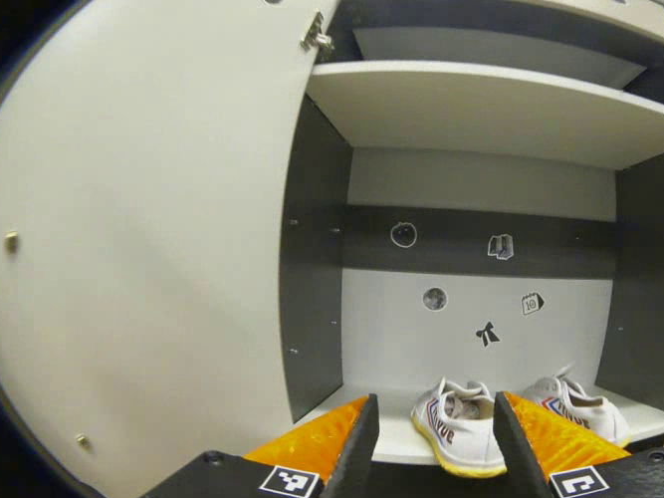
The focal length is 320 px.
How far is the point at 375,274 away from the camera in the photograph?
1.638ft

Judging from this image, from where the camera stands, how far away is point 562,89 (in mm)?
222

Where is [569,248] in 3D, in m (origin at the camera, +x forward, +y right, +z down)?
(0.392, 0.363, -0.003)

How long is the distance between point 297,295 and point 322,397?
187 mm

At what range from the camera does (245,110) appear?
8.01 inches

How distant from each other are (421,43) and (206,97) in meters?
0.376

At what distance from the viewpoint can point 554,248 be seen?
0.401m

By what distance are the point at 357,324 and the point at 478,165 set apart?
1.149ft

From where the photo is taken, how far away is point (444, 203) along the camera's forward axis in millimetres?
461

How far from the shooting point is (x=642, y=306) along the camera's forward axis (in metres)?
0.272

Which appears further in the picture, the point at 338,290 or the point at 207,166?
the point at 338,290

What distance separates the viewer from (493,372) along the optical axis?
440 millimetres

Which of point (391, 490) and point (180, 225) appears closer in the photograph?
point (180, 225)

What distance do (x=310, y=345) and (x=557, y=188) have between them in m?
0.450

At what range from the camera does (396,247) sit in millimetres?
486

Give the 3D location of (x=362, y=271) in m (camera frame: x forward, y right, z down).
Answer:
(0.506, 0.049, 0.040)

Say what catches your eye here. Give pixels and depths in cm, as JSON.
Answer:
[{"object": "shoe cabinet", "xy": [498, 111], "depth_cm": 30.8}]

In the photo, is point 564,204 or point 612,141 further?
point 564,204
